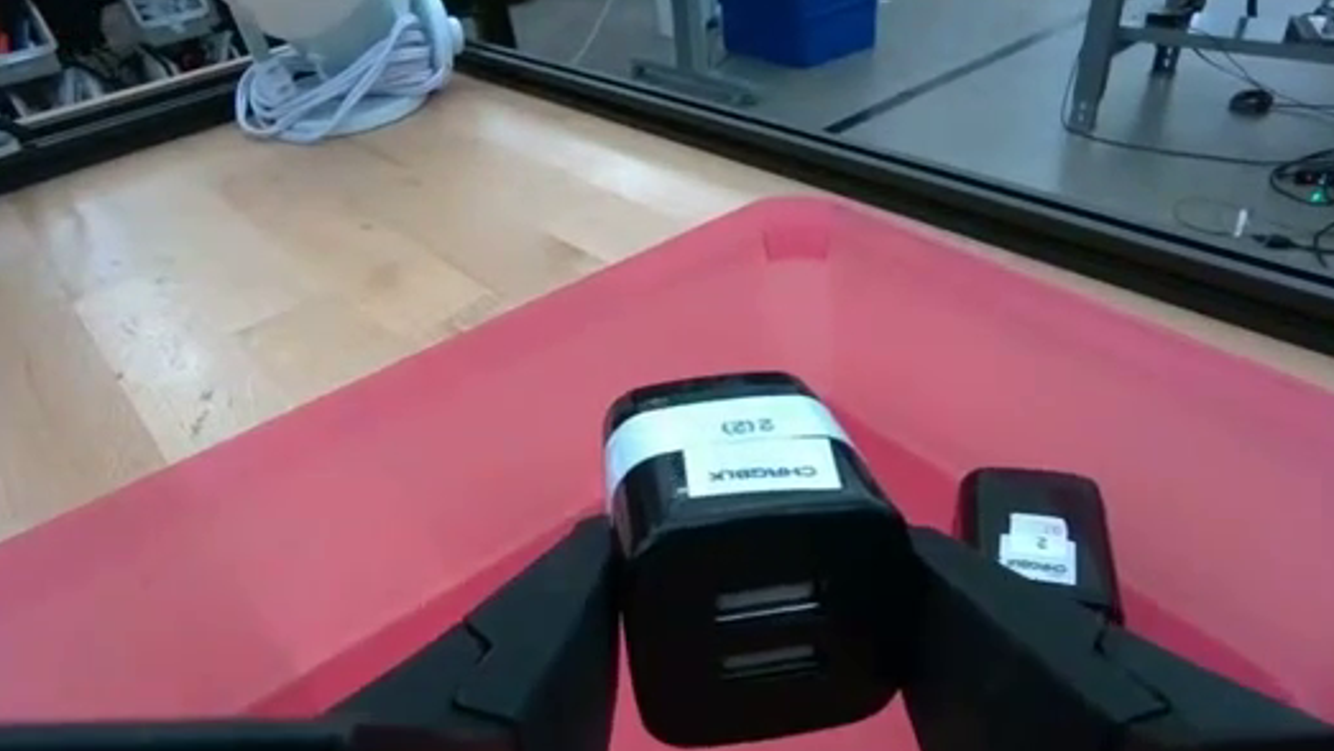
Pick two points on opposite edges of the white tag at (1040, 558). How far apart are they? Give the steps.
Physical size: about 1.6 cm
Edges: (999, 555), (1075, 561)
Size in pixels = sqrt((1075 - 999)^2 + (561 - 555)^2) = 76 px
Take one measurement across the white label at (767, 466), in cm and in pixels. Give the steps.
Physical size: about 1.7 cm
Edges: (686, 471), (834, 462)
Size in pixels = sqrt((834 - 686)^2 + (471 - 462)^2) = 148 px
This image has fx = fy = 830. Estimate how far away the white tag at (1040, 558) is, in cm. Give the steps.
Distance = focal length * physical size / size in pixels = 830 * 1.6 / 76 = 17.5 cm
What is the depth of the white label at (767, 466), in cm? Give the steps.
Distance = focal length * physical size / size in pixels = 830 * 1.7 / 148 = 9.5 cm
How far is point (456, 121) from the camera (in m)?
0.533
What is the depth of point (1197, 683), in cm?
6.2
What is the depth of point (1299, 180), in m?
2.110
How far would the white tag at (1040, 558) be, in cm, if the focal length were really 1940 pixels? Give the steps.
Distance = focal length * physical size / size in pixels = 1940 * 1.6 / 76 = 40.8 cm
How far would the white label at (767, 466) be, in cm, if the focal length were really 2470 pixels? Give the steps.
Distance = focal length * physical size / size in pixels = 2470 * 1.7 / 148 = 28.4 cm
